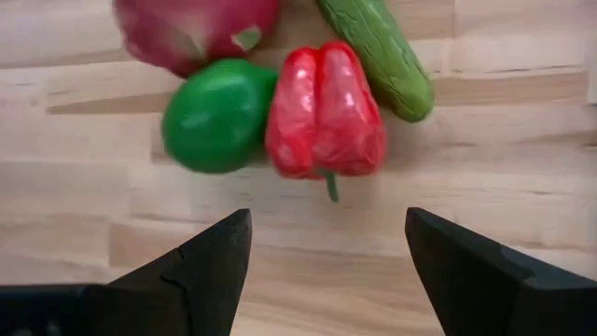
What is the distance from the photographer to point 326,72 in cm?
16.1

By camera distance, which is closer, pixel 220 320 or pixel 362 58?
pixel 220 320

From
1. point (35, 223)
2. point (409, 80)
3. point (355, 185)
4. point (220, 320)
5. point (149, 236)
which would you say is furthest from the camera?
point (35, 223)

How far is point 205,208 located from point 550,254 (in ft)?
0.789

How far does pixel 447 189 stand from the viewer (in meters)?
0.200

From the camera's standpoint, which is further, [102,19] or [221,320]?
[102,19]

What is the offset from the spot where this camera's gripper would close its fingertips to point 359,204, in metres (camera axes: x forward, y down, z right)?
(0.105, 0.007, 0.029)

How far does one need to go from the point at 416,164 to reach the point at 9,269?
390mm

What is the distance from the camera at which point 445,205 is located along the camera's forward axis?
20.1 cm

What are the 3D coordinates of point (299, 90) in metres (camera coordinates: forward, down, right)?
(0.162, -0.042, -0.002)

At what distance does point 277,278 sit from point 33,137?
269 mm

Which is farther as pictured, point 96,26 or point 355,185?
point 96,26

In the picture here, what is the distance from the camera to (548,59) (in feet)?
0.607

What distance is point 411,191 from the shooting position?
0.206 meters

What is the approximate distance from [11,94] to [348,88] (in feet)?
1.100

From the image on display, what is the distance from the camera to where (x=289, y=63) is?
0.169 meters

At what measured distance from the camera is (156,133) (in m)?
0.252

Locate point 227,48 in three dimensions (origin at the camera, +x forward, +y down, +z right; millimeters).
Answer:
(184, -74, -47)

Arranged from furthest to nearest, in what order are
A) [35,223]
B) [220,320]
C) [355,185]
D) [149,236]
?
1. [35,223]
2. [149,236]
3. [355,185]
4. [220,320]

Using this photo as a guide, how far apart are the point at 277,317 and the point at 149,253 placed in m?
0.122

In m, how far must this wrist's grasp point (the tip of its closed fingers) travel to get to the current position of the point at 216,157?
0.104

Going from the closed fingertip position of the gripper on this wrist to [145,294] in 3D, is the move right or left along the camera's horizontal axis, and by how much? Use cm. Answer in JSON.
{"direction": "left", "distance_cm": 3.5}

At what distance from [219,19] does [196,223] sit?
0.507 ft

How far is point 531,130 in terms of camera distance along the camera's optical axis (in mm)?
188

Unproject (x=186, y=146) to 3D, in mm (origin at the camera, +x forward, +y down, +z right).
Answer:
(181, -13, -71)

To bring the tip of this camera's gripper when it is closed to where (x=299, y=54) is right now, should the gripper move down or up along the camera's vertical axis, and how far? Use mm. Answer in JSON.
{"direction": "up", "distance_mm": 82}

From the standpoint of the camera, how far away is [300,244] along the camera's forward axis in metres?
0.225
